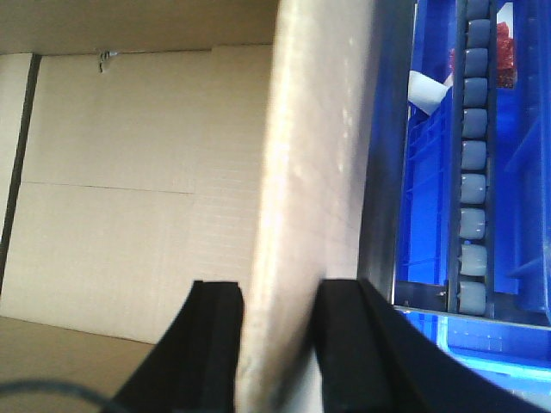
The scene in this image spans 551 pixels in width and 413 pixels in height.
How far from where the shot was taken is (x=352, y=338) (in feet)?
0.28

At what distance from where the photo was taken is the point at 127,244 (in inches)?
14.33

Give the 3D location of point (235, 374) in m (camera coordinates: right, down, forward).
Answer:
(-0.007, 0.034, 0.080)

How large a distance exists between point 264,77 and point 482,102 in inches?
9.63

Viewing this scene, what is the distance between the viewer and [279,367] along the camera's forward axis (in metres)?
0.09

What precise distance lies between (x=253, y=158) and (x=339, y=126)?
214mm

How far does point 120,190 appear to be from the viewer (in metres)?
0.37

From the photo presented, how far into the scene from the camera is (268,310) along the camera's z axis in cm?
7.9

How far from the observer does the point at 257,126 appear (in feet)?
1.12

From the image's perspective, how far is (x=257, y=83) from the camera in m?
0.34

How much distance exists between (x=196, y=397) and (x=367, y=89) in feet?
0.48

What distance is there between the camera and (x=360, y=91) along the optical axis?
0.16 m

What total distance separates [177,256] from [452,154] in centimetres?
29.3

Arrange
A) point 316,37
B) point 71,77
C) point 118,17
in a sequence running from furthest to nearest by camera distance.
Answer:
point 71,77
point 118,17
point 316,37

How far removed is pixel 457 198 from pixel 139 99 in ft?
1.03

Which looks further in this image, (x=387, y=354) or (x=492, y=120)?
(x=492, y=120)

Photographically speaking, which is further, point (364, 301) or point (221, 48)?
point (221, 48)

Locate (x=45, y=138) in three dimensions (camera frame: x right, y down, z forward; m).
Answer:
(-0.215, -0.051, 0.401)

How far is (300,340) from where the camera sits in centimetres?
9.9

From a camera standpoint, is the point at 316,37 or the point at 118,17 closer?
the point at 316,37

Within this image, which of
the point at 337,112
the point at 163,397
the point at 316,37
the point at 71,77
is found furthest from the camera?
the point at 71,77

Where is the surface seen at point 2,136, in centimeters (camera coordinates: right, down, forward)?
(-26.0, -5.3, 40.9)

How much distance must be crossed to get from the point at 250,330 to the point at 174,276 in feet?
0.92
